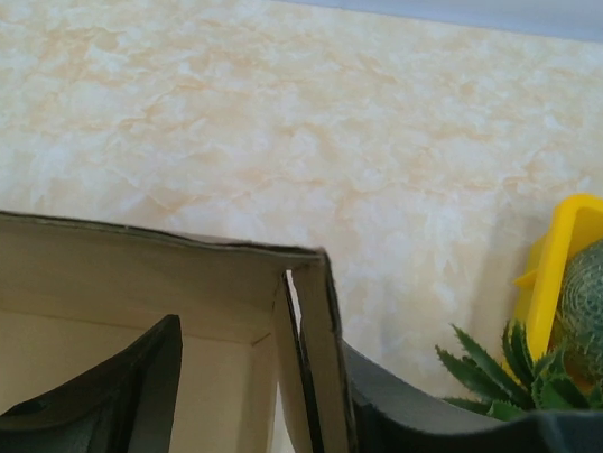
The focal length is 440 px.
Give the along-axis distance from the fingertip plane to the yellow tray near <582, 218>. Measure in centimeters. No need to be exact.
14 cm
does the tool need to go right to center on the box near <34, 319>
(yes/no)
No
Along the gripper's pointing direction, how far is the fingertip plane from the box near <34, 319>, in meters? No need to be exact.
0.11 m
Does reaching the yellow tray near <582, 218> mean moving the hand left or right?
Right
